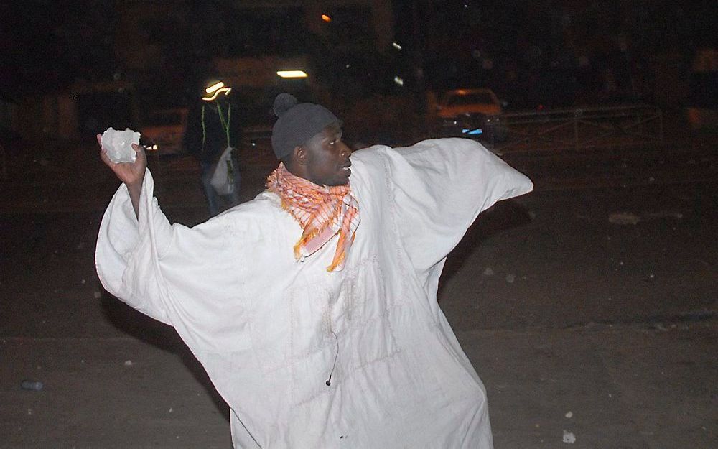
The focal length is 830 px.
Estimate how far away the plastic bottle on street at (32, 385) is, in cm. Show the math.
Endpoints: (20, 385), (43, 386)
True size ~ 14.6 cm
Size in the image = sqrt((43 - 20)**2 + (386 - 385)**2) = 23 px
Distance from the camera = focal length * true size / size in the image = 830 * 14.6 / 23 = 526.9 cm
